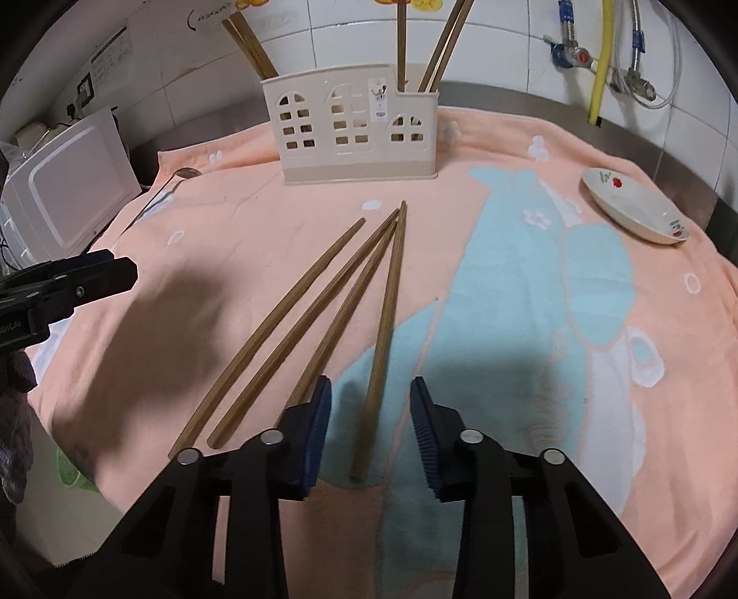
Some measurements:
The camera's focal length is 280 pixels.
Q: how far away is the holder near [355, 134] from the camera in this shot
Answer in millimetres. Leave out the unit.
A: 265
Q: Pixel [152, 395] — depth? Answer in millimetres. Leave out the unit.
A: 147
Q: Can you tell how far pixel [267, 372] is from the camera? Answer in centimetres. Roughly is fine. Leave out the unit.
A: 16
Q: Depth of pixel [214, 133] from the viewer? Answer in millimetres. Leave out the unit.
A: 389
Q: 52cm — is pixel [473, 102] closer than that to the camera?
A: yes
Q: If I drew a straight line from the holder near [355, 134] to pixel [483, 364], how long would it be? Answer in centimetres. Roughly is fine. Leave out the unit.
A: 26
